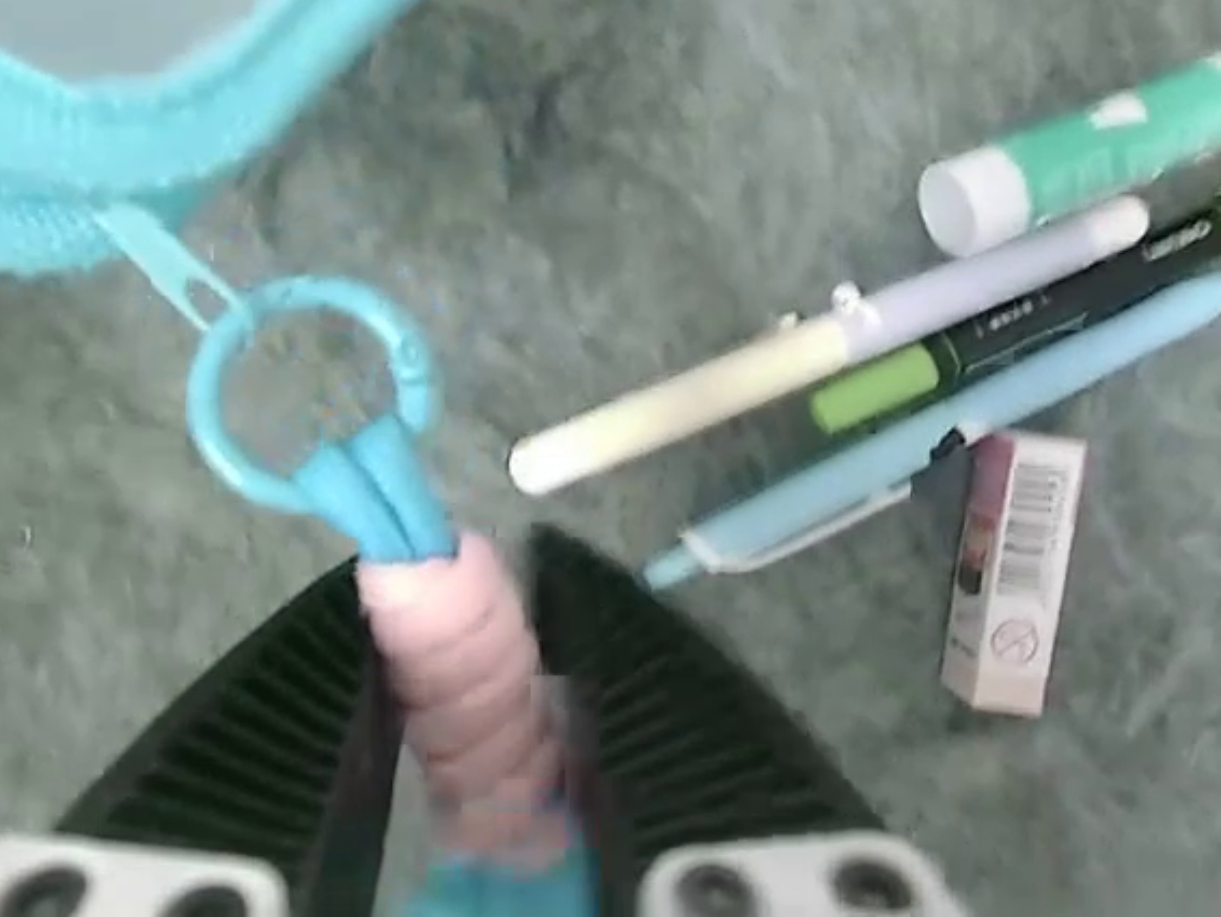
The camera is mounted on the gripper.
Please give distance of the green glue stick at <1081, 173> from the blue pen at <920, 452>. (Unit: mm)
63
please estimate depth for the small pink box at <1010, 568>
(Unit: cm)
20.2
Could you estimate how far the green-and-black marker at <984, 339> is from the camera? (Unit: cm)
20.2
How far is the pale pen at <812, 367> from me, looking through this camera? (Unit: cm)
20.0
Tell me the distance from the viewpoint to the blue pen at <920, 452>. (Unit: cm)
20.3
